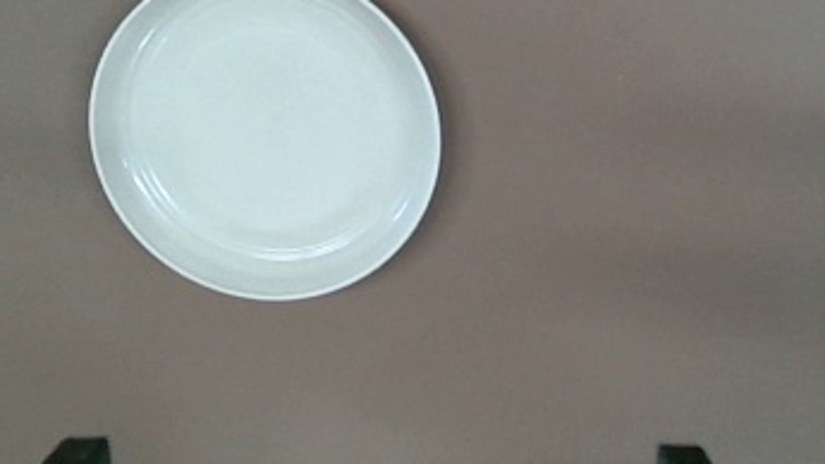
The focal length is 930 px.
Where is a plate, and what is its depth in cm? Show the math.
Location: (264, 111)
Endpoints: (92, 131), (438, 131)
Size in the image = 438 - 92 = 346 px
Real size ~ 19.9 cm
Depth = focal length * real size / size in the image = 930 * 19.9 / 346 = 53.5 cm
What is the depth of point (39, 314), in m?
0.587
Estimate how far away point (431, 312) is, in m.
0.572
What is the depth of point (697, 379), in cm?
57.6
